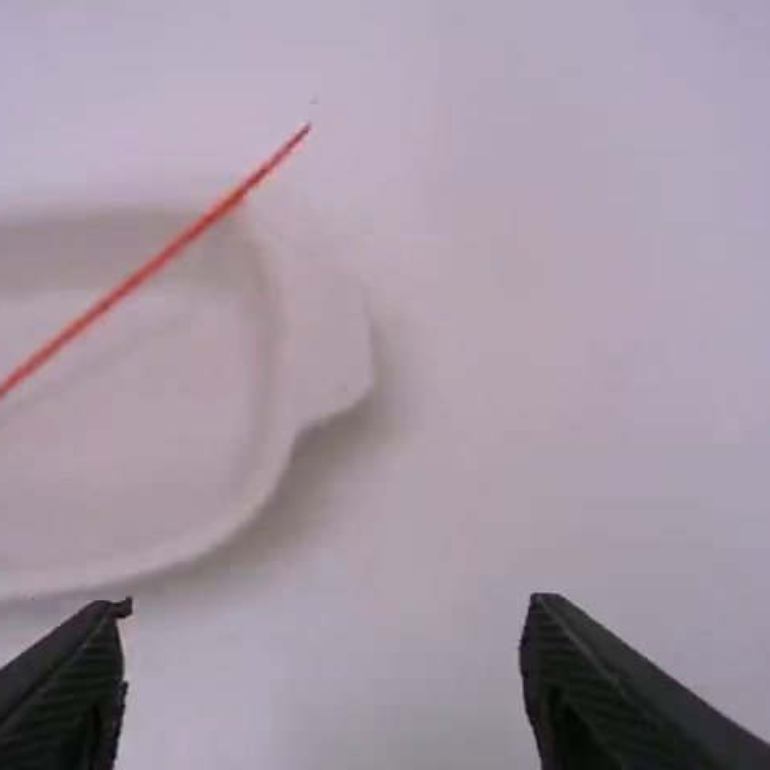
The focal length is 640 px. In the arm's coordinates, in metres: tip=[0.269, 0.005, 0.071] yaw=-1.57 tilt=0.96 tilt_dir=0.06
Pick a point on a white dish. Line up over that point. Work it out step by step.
White dish: pixel (142, 447)
Spot straight below the gripper: (358, 692)
Error right in the image ≈ -0.074 m
Error up in the image ≈ 0.080 m
Image right, in the arm's axes = (cos(yaw), sin(yaw)) = (cos(-1.57), sin(-1.57)) = (0.001, -1.000)
Image up, in the arm's axes = (-sin(yaw), cos(yaw)) = (1.000, 0.001)
Move = error right × image right + error up × image up = -0.074 × (0.001, -1.000) + 0.080 × (1.000, 0.001) = (0.080, 0.074) m
Target = tip + move = (0.269, 0.005) + (0.080, 0.074) = (0.349, 0.079) m
Length of the move = √(0.080² + 0.074²) = 0.109 m
Lined up before the move (within 0.02 m)? 0.109 ≥ 0.02, so no
